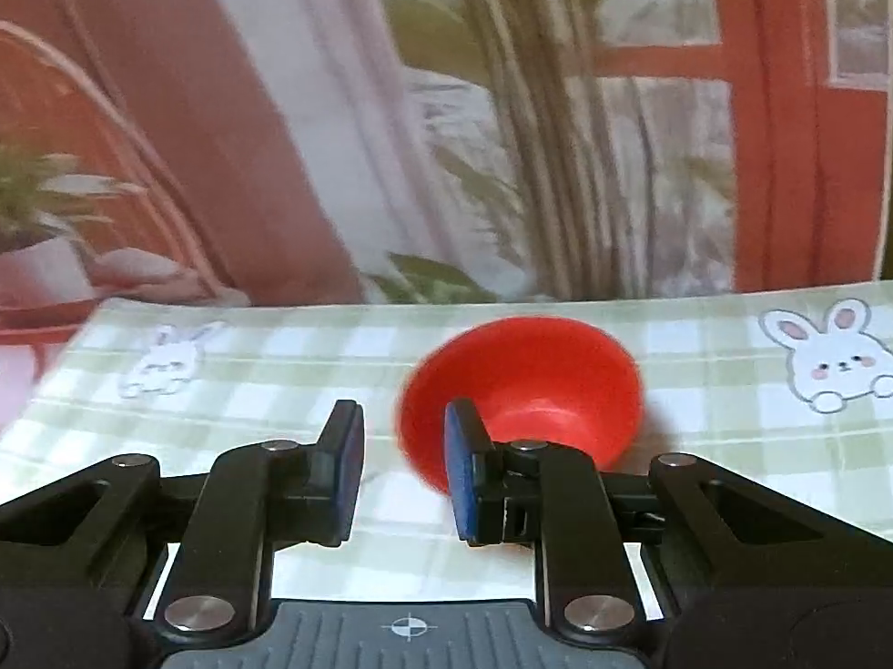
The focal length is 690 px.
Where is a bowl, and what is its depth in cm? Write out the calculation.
Pixel: (523, 383)
Opposite edges: (395, 418), (641, 380)
Apparent span = √((641 - 395)² + (418 - 380)²) = 249 px
True span ≈ 12.1 cm
Depth = focal length × true span / apparent span = 690 × 12.1 / 249 = 33.5 cm
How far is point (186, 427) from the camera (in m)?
0.45
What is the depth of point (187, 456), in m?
0.42
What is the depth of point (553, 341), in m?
0.35
